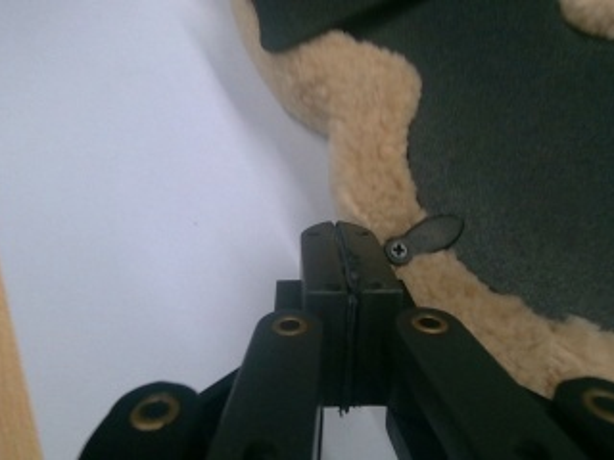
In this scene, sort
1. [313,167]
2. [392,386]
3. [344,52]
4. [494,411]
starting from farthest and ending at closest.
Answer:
[313,167] → [344,52] → [392,386] → [494,411]

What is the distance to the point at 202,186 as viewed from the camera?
140 mm

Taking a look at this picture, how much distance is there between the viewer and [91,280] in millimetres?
129

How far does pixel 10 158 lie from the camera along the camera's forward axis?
0.145 metres

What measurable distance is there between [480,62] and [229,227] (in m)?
0.091

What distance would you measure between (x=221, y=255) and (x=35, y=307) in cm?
5.9

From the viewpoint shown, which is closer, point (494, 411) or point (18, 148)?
point (494, 411)

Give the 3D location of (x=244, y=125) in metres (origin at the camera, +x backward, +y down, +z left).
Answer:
(-0.149, -0.037, 0.022)

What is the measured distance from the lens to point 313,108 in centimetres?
12.6

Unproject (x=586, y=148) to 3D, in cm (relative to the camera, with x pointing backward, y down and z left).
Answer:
(-11.0, -2.1, -7.3)

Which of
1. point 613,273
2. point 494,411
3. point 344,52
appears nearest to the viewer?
point 494,411

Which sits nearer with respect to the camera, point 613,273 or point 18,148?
point 613,273

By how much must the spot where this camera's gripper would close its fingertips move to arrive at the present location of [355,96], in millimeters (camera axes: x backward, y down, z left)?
(-4, -44, -7)

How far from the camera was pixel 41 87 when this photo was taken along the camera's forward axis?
15.6 cm

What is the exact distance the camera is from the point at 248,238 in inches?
5.24

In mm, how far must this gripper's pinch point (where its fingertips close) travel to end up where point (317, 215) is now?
26

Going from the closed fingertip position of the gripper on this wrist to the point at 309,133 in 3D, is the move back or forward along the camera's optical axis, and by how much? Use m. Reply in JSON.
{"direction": "forward", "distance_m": 0.035}

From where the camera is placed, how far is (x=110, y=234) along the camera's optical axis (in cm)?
13.5

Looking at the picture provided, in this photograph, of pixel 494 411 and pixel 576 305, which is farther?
pixel 576 305

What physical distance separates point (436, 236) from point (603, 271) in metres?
0.039

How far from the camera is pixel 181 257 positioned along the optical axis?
0.431 ft

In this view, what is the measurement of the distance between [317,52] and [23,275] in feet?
0.377

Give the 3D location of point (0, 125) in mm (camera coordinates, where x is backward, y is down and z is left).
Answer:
(-150, -39, 113)

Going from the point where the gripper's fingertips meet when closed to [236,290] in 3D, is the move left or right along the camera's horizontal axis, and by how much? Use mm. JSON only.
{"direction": "left", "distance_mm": 28}

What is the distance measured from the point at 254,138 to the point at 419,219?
0.229 ft

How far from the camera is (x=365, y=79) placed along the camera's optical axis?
0.388 ft

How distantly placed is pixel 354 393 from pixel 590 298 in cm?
5.9
